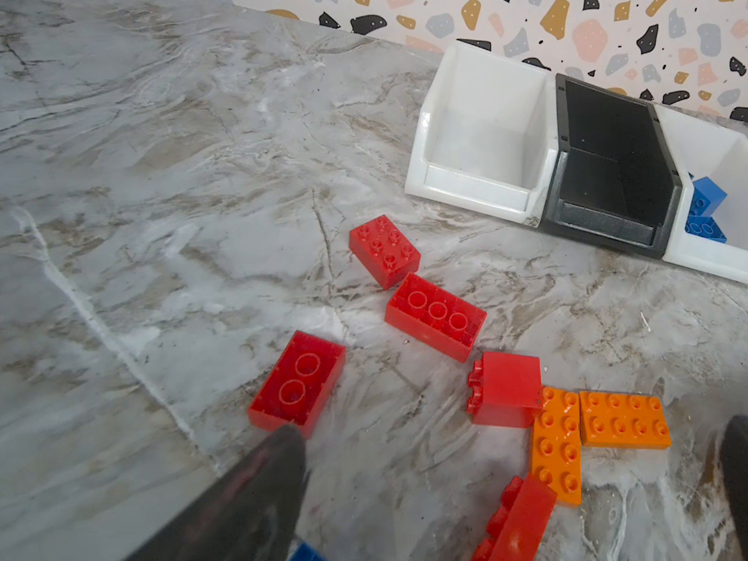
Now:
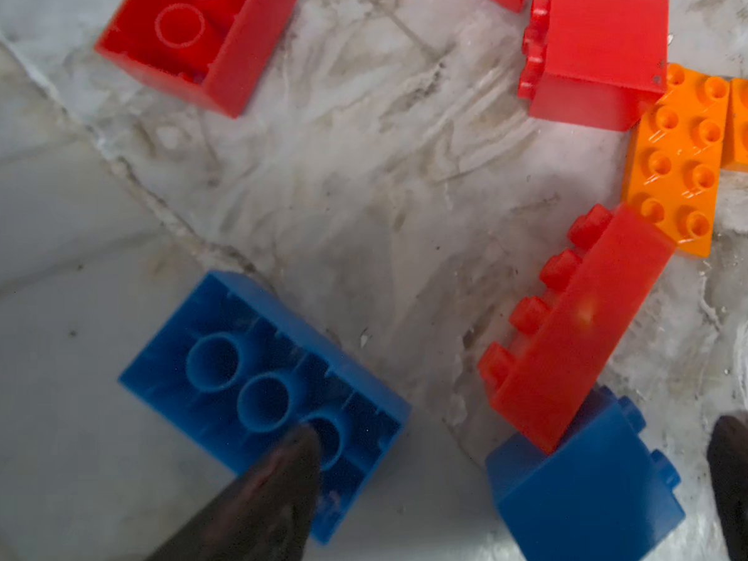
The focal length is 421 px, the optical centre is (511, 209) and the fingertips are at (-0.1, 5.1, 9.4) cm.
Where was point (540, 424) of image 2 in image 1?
out of view
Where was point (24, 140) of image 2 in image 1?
[167, 469]
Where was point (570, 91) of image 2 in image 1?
[495, 410]
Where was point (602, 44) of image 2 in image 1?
[510, 385]
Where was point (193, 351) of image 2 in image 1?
out of view
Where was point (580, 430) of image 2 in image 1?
out of view
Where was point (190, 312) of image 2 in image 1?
out of view
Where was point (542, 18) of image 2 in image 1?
[479, 371]
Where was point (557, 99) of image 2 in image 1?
[489, 414]
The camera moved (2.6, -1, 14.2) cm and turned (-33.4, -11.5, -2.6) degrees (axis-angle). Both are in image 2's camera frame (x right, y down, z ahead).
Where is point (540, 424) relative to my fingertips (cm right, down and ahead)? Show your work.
In image 1: out of view, so can't triangulate
Depth by eye ≈ 10.6 cm
Right of the camera ≈ 0.7 cm
Down from the camera ≈ 5.0 cm
Offset = (right, down, depth) − fingertips = (0.7, 5.0, 10.6) − (-0.1, 5.1, 9.4) = (0.8, -0.1, 1.2) cm
Would the fingertips close on that exact spot? maybe
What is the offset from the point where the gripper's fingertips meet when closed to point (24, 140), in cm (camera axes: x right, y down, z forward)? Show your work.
In image 1: (167, 469)
Lens distortion: small
With the camera's turn undone = (167, 469) rotated by (33.4, 11.5, 2.6) degrees = (320, 174)
Shift in x = 320 − 24 = 296 px
Pixels from centre = 320 − 511 = -191 px
Depth = (focal length × move right − pixels from centre × move ahead) ÷ shift = (421 × 2.6 − (-191) × 14.2) ÷ 296 = (1094.6 − (-2712.2)) ÷ 296 = 3806.8 ÷ 296 = 12.9 cm
Right of the camera = (x − centre x) × depth ÷ focal length = (24 − 511) × 12.9 ÷ 421 = -14.9 cm
Down from the camera = (y − centre y) × depth ÷ focal length = (140 − 209) × 12.9 ÷ 421 = -2.1 cm
Offset = (right, down, depth) − fingertips = (-14.9, -2.1, 12.9) − (-0.1, 5.1, 9.4) = (-14.8, -7.2, 3.5) cm
Would the fingertips close on that exact spot? no
